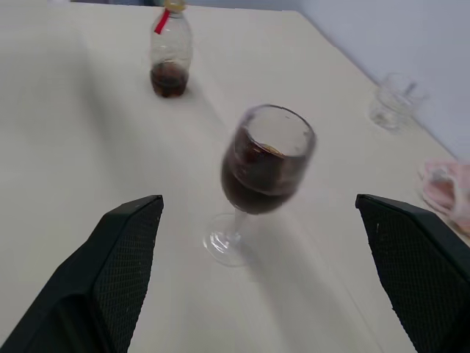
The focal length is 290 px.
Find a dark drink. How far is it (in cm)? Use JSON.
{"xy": [169, 77], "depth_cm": 45.0}
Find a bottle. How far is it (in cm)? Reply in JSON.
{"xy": [172, 36], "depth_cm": 41.5}
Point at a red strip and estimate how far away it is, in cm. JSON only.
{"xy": [158, 29], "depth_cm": 41.2}
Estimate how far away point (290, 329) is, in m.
0.291
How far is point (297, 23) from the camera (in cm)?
80.5
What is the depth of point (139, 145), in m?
0.405
